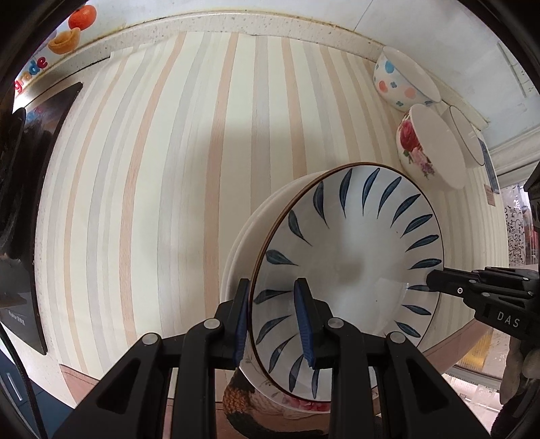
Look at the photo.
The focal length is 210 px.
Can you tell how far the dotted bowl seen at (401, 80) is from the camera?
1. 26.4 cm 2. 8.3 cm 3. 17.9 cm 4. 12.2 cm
3
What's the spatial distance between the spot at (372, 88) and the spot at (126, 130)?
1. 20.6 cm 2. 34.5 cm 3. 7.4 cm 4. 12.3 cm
2
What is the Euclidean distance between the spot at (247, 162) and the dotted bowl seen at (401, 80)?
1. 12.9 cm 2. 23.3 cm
2
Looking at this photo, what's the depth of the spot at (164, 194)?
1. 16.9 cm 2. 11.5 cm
1
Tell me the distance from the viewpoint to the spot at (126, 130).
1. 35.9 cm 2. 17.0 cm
2
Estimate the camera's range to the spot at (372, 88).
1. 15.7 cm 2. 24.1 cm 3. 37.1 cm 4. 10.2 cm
2
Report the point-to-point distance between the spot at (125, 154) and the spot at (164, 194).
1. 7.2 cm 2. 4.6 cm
1
